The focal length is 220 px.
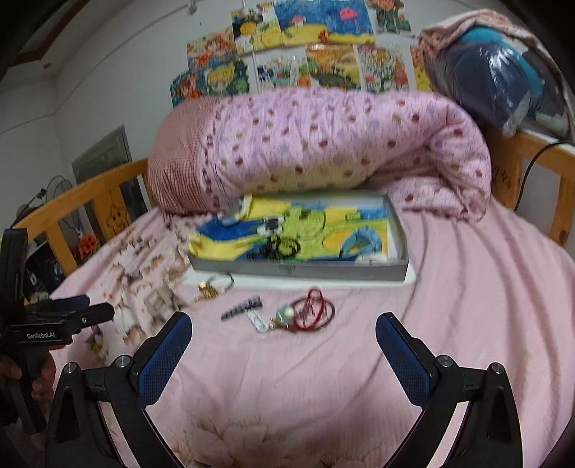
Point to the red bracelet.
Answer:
[313, 313]

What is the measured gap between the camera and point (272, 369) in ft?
0.642

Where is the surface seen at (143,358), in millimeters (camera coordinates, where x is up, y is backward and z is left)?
(-41, -65, 53)

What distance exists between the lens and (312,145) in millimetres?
396

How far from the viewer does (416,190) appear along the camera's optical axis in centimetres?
40.0

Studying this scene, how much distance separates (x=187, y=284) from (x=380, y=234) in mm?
341

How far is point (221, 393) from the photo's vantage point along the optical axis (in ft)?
0.574

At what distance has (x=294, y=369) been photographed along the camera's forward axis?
19.2cm

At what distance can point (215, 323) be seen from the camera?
25.8 centimetres

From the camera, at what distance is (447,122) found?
0.940 ft

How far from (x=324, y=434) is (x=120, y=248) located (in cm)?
59.0

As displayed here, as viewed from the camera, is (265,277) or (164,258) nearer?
(265,277)

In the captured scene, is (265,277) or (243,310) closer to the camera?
(243,310)

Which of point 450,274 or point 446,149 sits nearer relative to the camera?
point 450,274

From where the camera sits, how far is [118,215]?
54.0 centimetres

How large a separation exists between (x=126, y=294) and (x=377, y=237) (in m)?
0.411

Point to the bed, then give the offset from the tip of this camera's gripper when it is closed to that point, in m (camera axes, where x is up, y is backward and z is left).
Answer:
(449, 288), offset (-0.011, -0.088, -0.208)

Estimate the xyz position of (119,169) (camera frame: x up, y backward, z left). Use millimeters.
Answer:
(257, -522, 521)

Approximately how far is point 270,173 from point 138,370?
0.446 m
